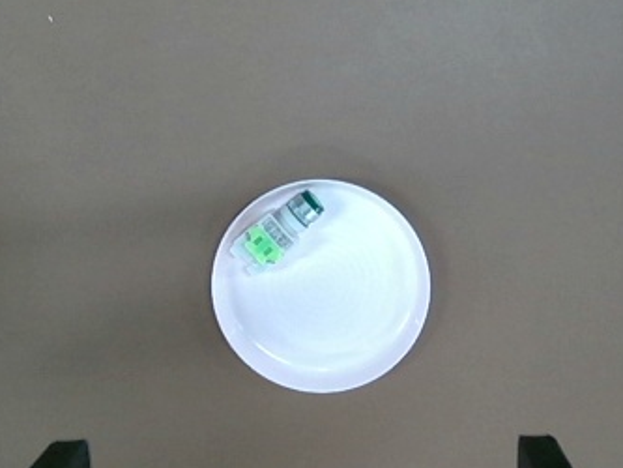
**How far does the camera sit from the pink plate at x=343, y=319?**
63.5 centimetres

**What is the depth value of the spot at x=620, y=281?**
61.6 centimetres

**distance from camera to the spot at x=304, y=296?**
63.4 centimetres

